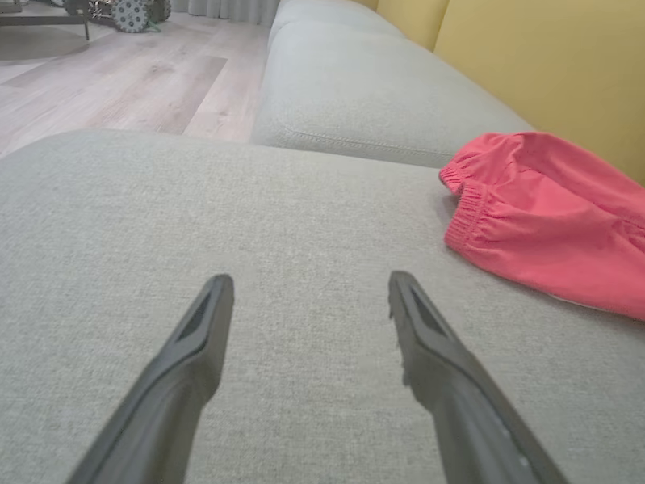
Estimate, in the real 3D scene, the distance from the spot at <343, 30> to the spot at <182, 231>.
Approx. 123.1 cm
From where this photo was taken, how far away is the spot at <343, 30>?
Approx. 129.2 cm
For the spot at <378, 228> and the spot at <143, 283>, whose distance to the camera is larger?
The spot at <378, 228>
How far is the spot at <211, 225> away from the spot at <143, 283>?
Approx. 7.3 cm
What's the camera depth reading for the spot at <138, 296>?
Approx. 22.5 cm
